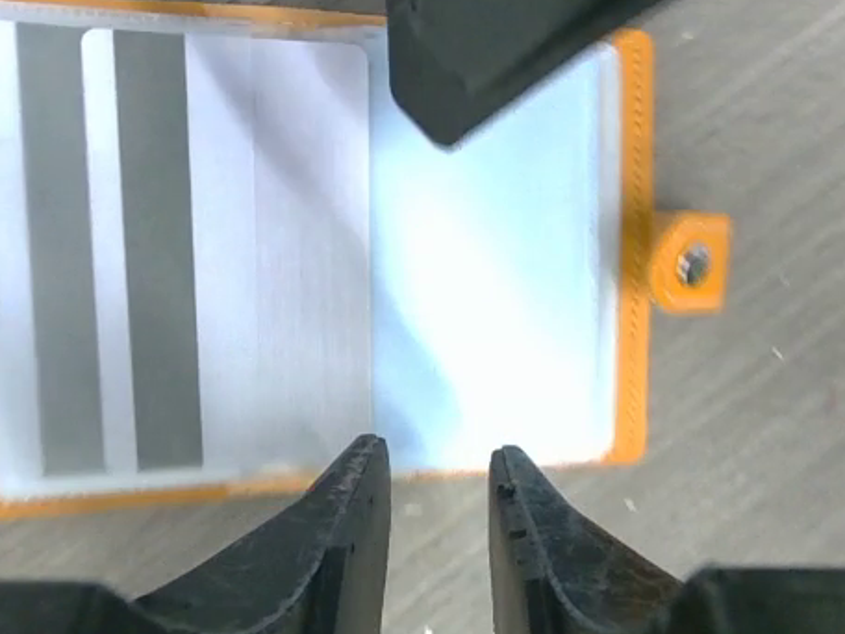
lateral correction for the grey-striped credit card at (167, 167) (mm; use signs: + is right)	-56
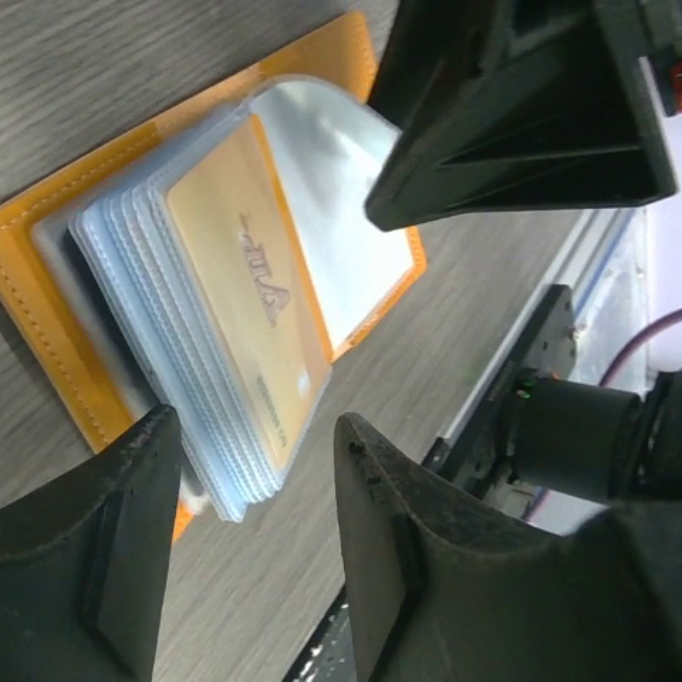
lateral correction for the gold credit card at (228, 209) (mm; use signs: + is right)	-6
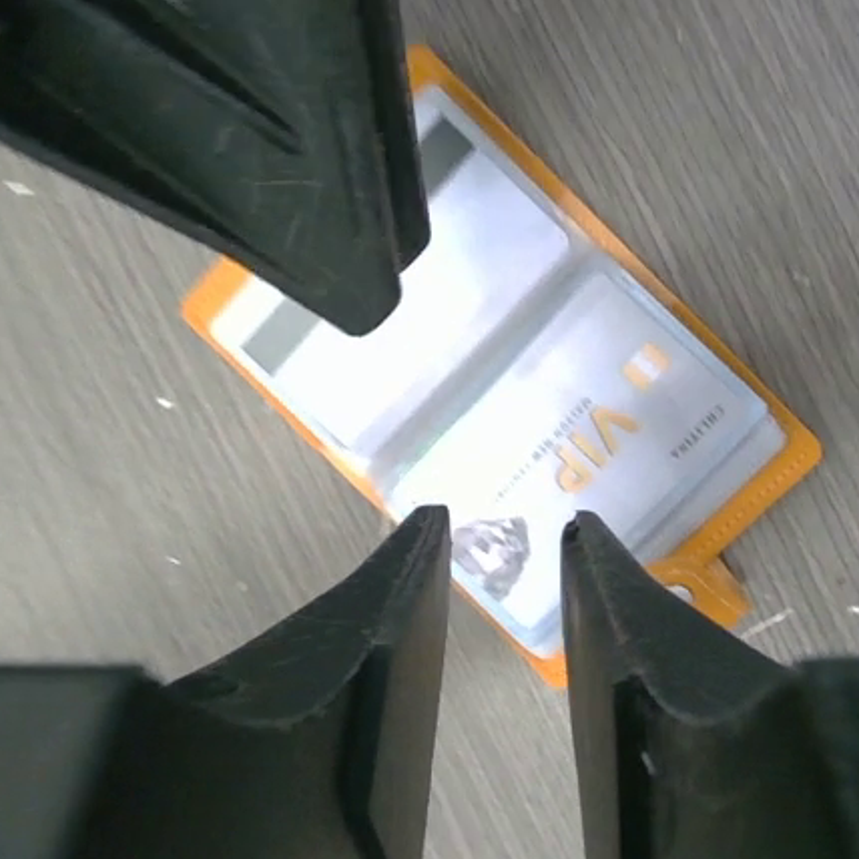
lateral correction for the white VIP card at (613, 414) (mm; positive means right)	+29
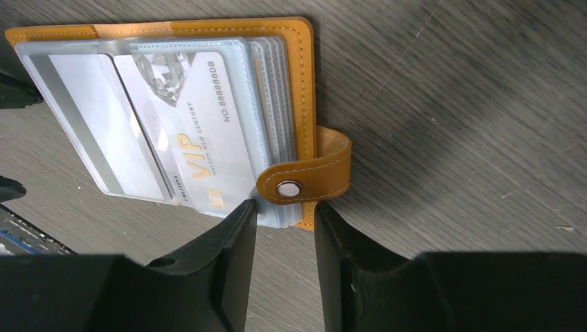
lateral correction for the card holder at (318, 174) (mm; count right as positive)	+13
